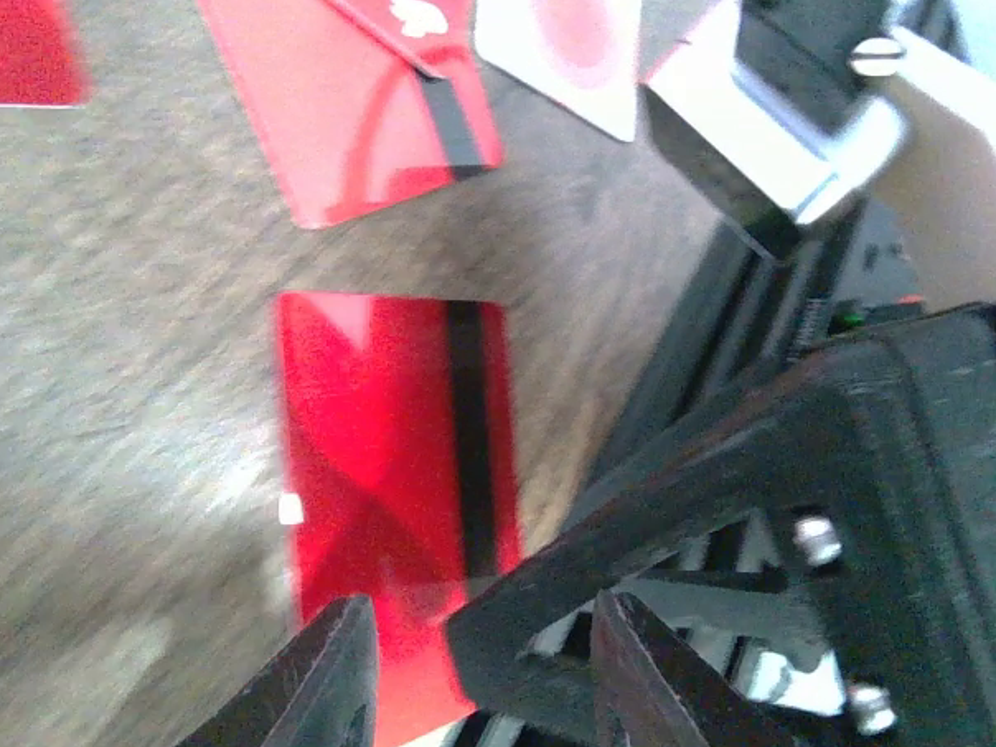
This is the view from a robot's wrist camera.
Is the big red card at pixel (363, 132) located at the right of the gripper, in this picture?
No
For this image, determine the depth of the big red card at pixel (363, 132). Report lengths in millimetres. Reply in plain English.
The picture puts the big red card at pixel (363, 132) at a depth of 123 mm.
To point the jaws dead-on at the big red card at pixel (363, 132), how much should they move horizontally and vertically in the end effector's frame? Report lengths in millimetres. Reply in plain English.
The in-plane displacement from the gripper axis to the big red card at pixel (363, 132) amounts to 23 mm left and 66 mm up.
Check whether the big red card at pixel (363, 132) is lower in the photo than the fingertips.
No.
